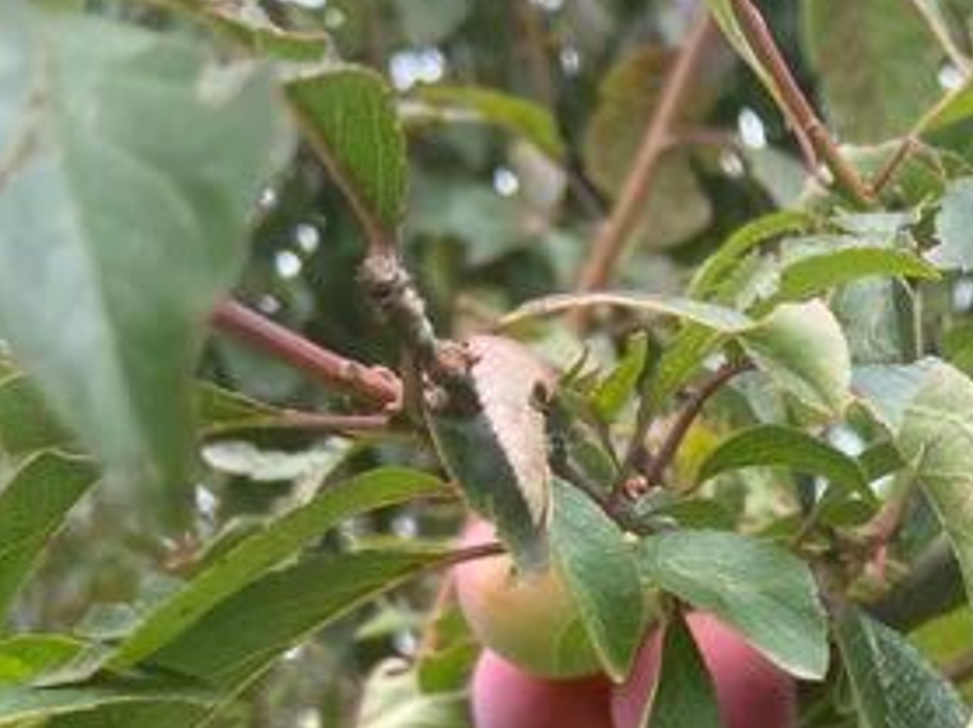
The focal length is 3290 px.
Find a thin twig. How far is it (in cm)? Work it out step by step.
Position in the image: (309, 355)
Edge pixels: (215, 309), (400, 400)
Size in pixels = √((400 - 215)² + (400 - 309)²) = 206 px
Physical size ≈ 3.3 cm
Distance from the camera = focal length × physical size / size in pixels = 3290 × 3.3 / 206 = 52.7 cm
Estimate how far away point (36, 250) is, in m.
0.370
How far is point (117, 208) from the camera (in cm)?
37.3
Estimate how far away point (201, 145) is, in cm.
37.4
